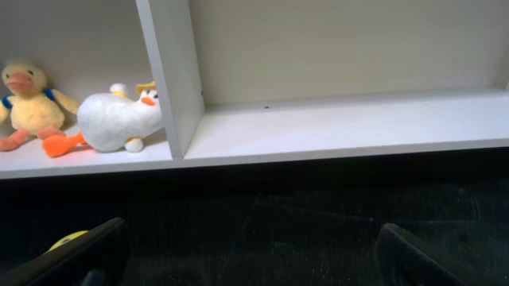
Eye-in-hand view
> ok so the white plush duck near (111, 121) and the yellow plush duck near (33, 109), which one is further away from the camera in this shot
the yellow plush duck
